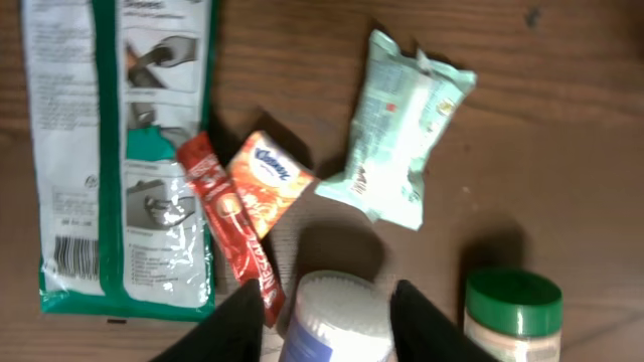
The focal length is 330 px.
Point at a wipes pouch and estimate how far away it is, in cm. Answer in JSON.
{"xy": [417, 88], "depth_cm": 22.5}
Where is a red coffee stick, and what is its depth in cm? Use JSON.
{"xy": [208, 181], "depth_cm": 20.9}
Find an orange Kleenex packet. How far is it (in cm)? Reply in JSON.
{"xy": [272, 179], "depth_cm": 22.8}
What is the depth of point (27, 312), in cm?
26.3
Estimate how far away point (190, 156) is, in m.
0.20
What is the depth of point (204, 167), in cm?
21.0
